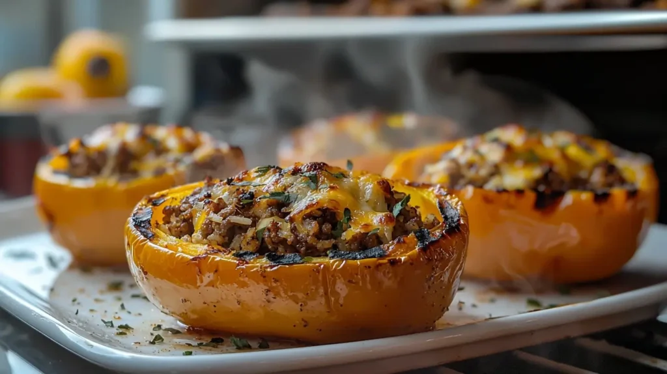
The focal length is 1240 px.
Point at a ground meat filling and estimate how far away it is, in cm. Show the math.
Position in the image: (275, 227)
Edges: (163, 221), (436, 225)
Size in pixels = sqrt((436 - 163)^2 + (225 - 221)^2) = 273 px
Real size: about 9.0 cm
Depth = focal length * real size / size in pixels = 1240 * 9.0 / 273 = 40.9 cm
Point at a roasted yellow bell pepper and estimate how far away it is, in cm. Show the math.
Position in the image: (294, 261)
Edges: (128, 251), (464, 258)
Size in pixels = sqrt((464 - 128)^2 + (258 - 251)^2) = 336 px
Real size: about 10.9 cm
Depth = focal length * real size / size in pixels = 1240 * 10.9 / 336 = 40.2 cm
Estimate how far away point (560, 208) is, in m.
0.479
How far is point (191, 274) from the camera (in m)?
0.402
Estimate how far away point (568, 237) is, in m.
0.484
